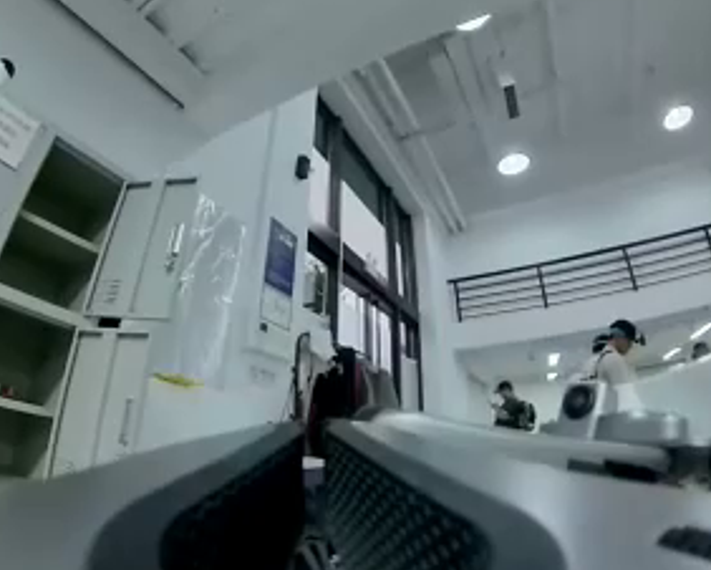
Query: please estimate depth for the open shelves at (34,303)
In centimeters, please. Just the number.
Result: 69.4
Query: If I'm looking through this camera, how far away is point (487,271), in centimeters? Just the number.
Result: 636.2
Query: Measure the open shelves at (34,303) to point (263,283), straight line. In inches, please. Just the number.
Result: 62.0
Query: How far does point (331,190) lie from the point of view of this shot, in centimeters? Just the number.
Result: 400.1
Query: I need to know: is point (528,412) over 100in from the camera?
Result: Yep.
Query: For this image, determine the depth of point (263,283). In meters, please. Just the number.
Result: 2.259
